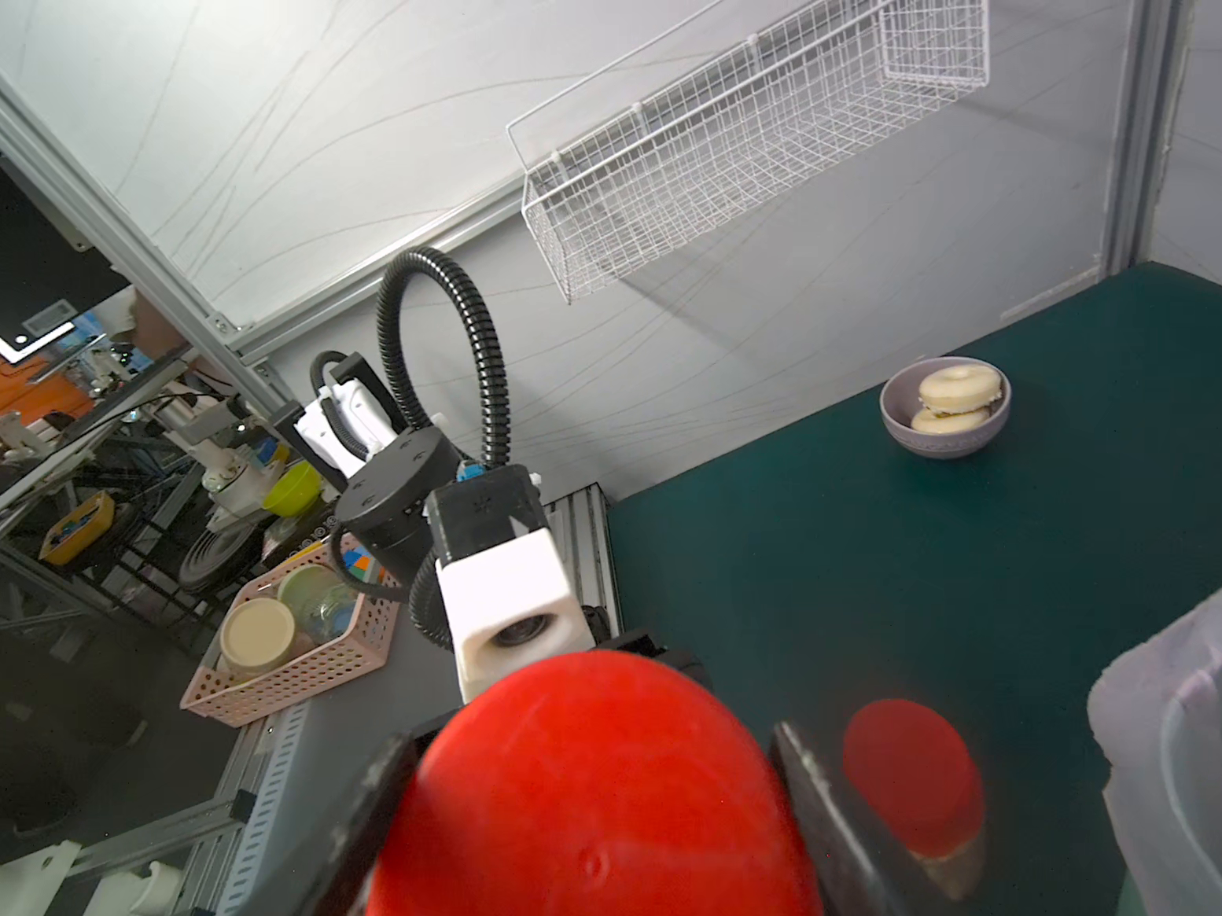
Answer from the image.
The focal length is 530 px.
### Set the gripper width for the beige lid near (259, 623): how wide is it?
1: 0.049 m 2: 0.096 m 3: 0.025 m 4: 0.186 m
2: 0.096 m

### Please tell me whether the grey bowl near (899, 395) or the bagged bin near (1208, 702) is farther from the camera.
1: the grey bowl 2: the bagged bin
1: the grey bowl

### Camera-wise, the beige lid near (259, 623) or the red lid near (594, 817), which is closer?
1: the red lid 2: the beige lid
1: the red lid

